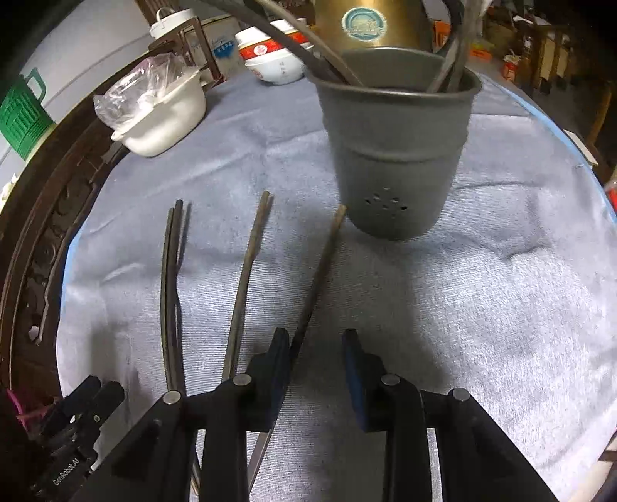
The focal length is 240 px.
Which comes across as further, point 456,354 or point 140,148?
point 140,148

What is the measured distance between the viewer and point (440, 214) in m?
0.14

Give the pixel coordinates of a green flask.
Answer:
(19, 112)

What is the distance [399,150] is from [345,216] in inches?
3.19

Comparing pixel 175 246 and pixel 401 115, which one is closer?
pixel 401 115

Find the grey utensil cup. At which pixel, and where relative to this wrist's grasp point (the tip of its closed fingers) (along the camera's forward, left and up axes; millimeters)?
(397, 155), offset (-46, -34, 84)

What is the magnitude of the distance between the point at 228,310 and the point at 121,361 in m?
0.13

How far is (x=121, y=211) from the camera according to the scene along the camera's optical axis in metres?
0.25

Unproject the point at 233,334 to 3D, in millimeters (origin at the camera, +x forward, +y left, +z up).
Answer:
(143, 51, -40)

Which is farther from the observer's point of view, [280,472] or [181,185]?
[181,185]

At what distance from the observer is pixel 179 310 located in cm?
16.1

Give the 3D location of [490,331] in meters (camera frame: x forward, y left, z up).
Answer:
(0.109, -0.106, -0.035)

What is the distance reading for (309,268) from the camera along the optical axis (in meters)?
0.15

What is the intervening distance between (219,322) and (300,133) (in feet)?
0.64

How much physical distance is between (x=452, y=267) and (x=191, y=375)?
18.5 centimetres

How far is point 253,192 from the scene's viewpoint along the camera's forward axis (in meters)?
0.19

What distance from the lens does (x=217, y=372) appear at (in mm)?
136

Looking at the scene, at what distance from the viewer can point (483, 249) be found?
0.406 ft

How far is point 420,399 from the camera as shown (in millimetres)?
65
